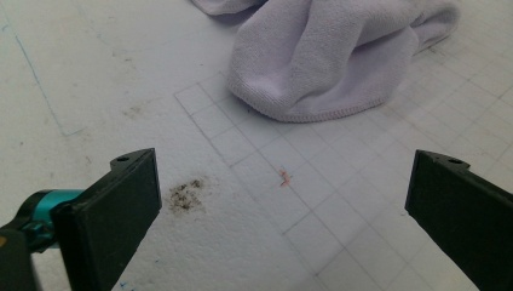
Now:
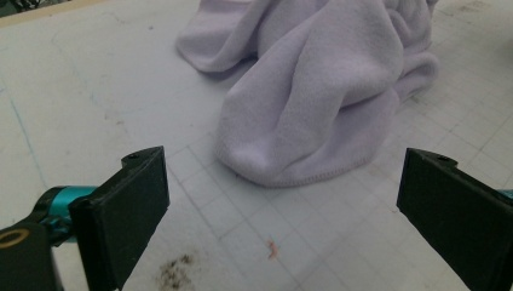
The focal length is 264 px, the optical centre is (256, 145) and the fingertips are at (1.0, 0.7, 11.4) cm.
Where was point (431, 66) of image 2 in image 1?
[453, 12]
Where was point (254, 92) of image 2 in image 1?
[269, 22]
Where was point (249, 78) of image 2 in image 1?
[264, 9]
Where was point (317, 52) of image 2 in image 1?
out of view
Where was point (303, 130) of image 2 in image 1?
[319, 58]
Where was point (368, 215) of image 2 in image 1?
[382, 151]
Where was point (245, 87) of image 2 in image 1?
[259, 17]
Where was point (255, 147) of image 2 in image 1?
[269, 79]
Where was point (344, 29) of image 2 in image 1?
out of view
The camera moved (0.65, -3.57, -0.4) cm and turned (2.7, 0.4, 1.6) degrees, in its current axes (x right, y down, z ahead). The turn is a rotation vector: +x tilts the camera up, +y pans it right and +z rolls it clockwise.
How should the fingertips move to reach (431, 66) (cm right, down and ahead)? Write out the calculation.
Same point in image 1: (453, 12)
Lens distortion: small
Without the rotation = (453, 12) rotated by (-2.7, -0.4, -1.6) degrees = (442, 23)
Parallax in y = 23 - 66 = -43 px
Pixels from centre = 23 - 145 = -122 px
Depth = (focal length * move down - pixels from centre * move ahead) / parallax = (264 * (-3.57) - (-122) * (-0.4)) / (-43) = (-942.48 - 48.8) / (-43) = -991.28 / (-43) = 23.1 cm
Right of the camera ~ 15.5 cm
Down from the camera ~ -7.0 cm
From the fingertips = (right, down, depth) - fingertips = (15.5, -7.0, 23.1) - (1.0, 0.7, 11.4) = (14.5, -7.7, 11.7) cm
Between the fingers? no
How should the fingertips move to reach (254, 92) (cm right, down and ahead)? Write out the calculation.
Same point in image 1: (269, 22)
Lens distortion: small
Without the rotation = (269, 22) rotated by (-2.7, -0.4, -1.6) degrees = (264, 37)
Parallax in y = 37 - 92 = -55 px
Pixels from centre = 37 - 145 = -108 px
Depth = (focal length * move down - pixels from centre * move ahead) / parallax = (264 * (-3.57) - (-108) * (-0.4)) / (-55) = (-942.48 - 43.2) / (-55) = -985.68 / (-55) = 17.9 cm
Right of the camera = (x - centre x) * depth / focal length = (254 - 256) * 17.9 / 264 = -0.1 cm
Down from the camera = (y - centre y) * depth / focal length = (92 - 145) * 17.9 / 264 = -3.6 cm
From the fingertips = (right, down, depth) - fingertips = (-0.1, -3.6, 17.9) - (1.0, 0.7, 11.4) = (-1.1, -4.3, 6.5) cm
Between the fingers? no
